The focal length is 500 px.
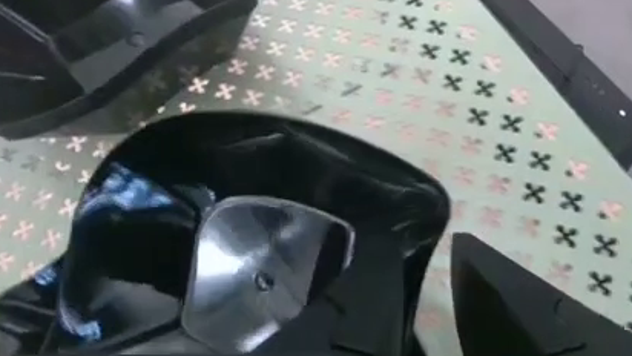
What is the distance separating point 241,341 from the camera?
12.0cm

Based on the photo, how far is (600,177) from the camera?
0.136m

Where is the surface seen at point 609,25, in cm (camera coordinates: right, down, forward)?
(65.8, -34.3, 102.7)

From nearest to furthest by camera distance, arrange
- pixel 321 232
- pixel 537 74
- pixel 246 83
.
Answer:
pixel 321 232, pixel 537 74, pixel 246 83

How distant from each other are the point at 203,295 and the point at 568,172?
4.23 inches

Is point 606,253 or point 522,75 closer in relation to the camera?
point 606,253

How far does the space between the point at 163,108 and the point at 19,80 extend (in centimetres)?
4.2

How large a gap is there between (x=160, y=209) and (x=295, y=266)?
3.8cm

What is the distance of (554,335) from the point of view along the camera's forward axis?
59mm

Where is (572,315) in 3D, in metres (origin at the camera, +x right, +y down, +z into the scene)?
(0.035, 0.019, 0.064)

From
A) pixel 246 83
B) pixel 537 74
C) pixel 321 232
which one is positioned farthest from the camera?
pixel 246 83

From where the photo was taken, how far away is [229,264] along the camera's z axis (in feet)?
0.408

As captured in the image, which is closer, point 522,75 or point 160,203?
point 160,203

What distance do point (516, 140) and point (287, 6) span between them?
9.8 centimetres

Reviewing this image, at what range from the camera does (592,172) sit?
137mm

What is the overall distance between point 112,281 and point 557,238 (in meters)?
0.118

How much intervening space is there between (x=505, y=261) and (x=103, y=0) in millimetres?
173

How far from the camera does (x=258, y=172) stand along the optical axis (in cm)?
12.7

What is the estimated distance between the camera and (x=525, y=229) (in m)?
0.135

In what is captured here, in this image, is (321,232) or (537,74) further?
(537,74)

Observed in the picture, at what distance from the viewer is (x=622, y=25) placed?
1021mm

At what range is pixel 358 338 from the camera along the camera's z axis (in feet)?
0.203

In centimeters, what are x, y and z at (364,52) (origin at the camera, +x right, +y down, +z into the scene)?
(1.7, -4.4, 17.2)
